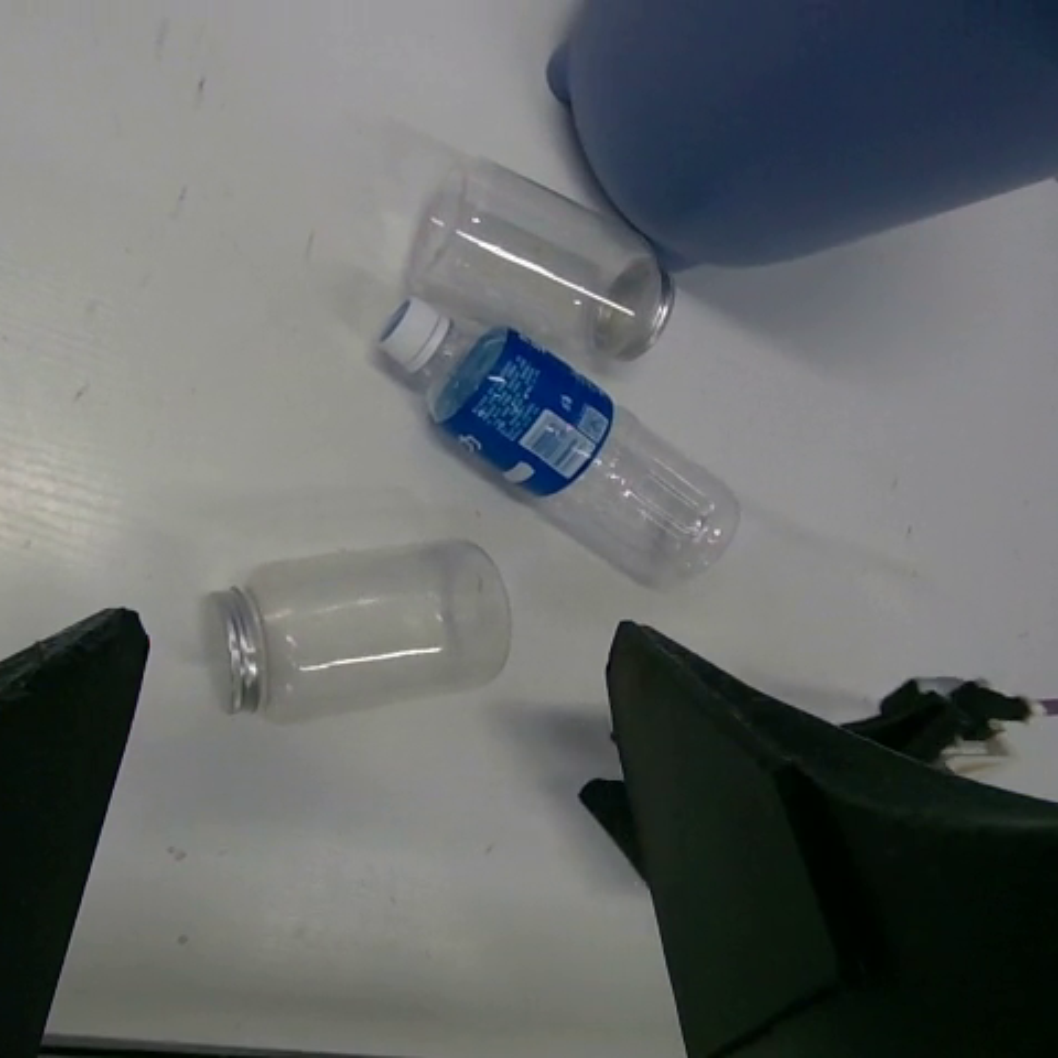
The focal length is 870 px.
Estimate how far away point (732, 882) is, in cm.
9.4
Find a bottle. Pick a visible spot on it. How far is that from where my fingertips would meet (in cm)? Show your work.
Where the fingertips would meet: pixel (372, 634), depth ≈ 14.9 cm
Bottle: pixel (591, 468), depth ≈ 42.3 cm
Ahead = object depth - fingertip depth = 42.3 - 14.9 = 27.4 cm
Right of the fingertips ≈ 9.6 cm
Down from the fingertips ≈ -5.0 cm
Distance = sqrt(ahead^2 + right^2 + down^2) = sqrt(27.4^2 + 9.6^2 + (-5.0)^2) = 29.5 cm
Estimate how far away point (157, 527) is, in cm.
39.3
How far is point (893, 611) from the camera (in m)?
0.592
